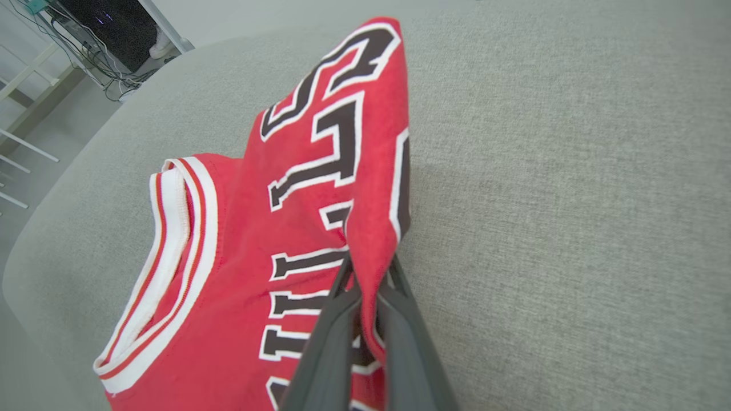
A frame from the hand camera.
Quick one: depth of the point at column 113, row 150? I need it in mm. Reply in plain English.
Roughly 367 mm from the viewpoint.

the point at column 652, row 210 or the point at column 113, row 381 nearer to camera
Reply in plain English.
That's the point at column 652, row 210.

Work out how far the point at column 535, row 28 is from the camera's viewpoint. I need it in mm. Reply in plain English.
Around 222 mm.

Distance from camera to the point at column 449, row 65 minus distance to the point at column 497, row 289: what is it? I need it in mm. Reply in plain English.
My estimate is 95 mm.

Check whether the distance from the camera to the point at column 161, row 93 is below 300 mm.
no

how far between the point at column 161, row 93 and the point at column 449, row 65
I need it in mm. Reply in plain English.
It comes to 433 mm.

